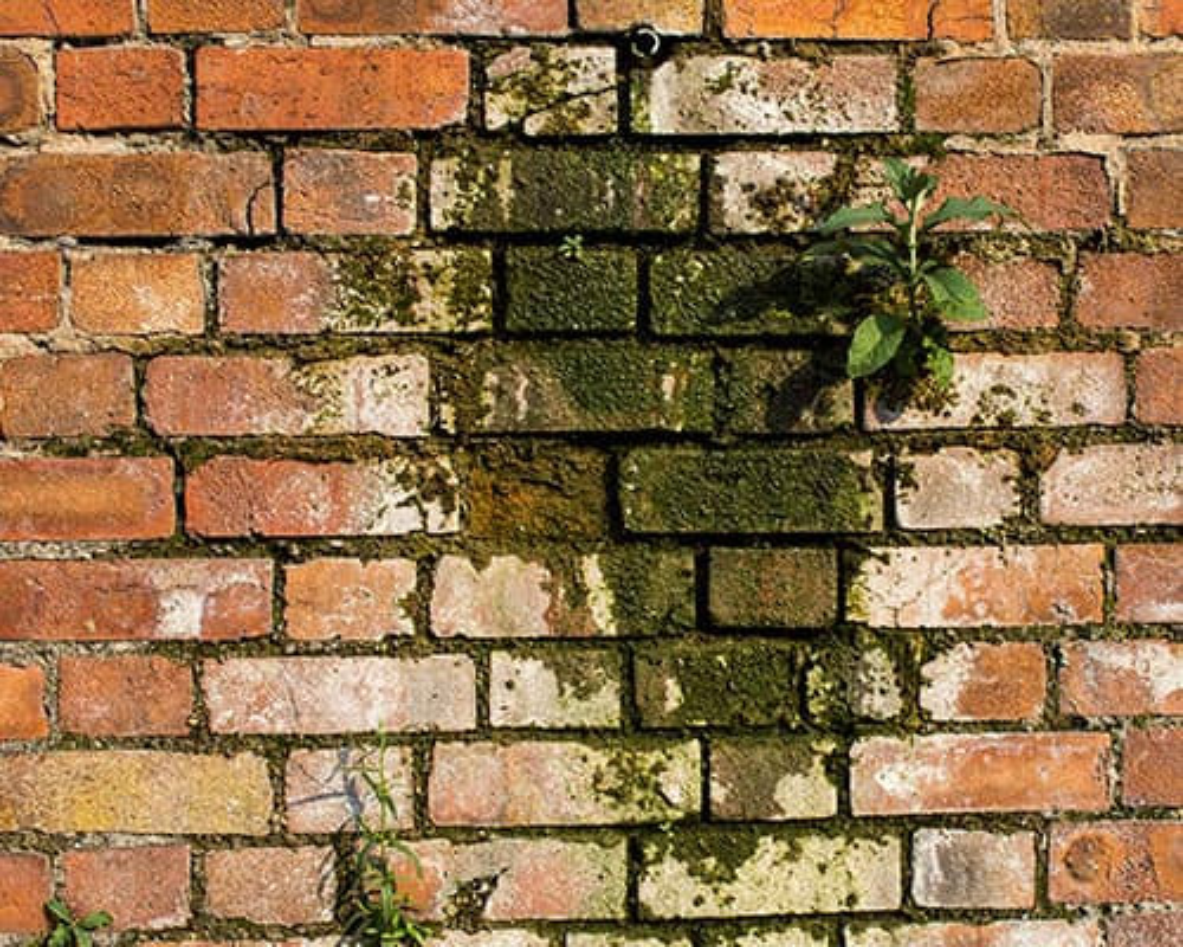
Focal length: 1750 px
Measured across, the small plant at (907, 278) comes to 0.2 m.
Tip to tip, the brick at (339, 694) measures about 0.2 m.
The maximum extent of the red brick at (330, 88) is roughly 0.2 m.
